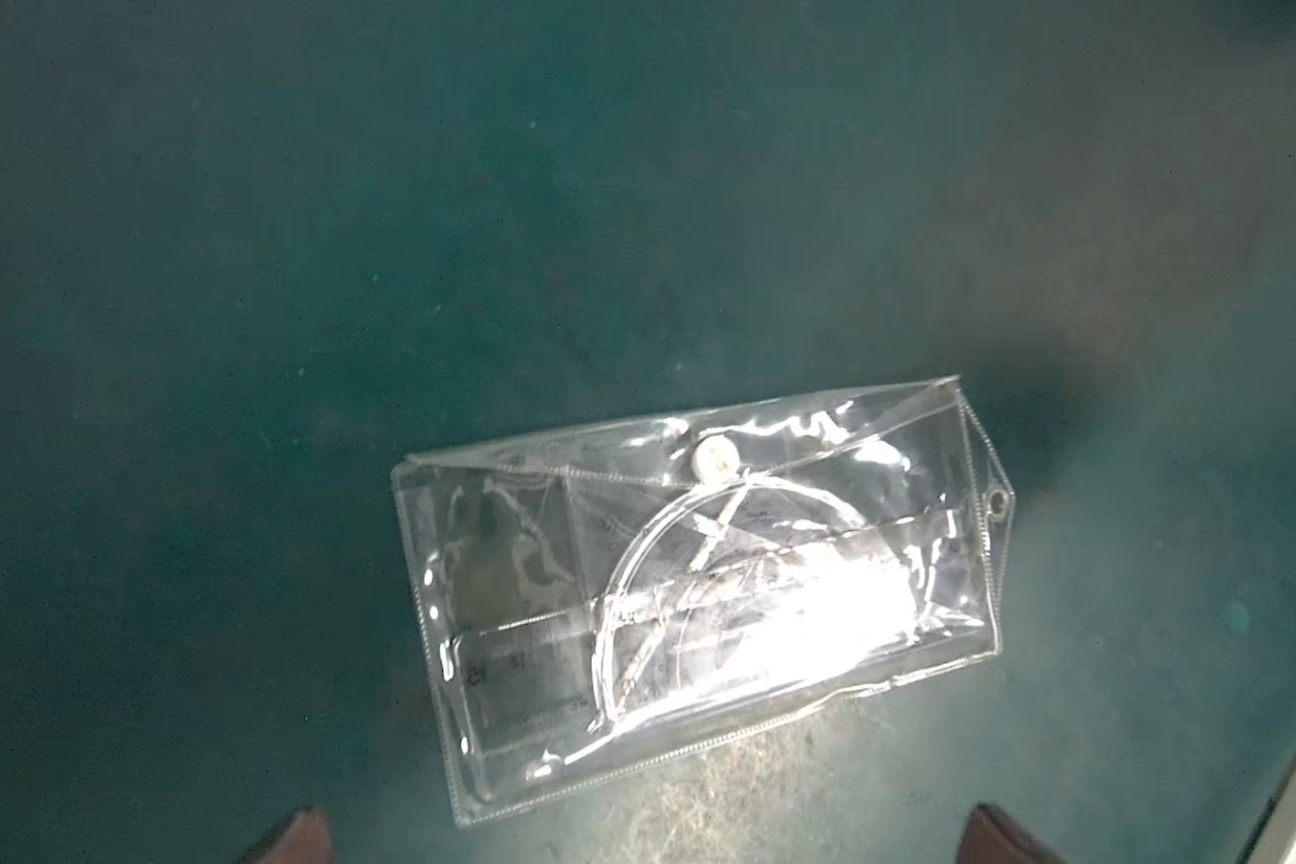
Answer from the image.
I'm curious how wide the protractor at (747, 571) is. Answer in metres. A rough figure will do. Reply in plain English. About 0.06 metres, judging by the image.
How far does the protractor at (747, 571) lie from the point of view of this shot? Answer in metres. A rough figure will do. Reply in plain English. It's roughly 0.19 metres from the lens.
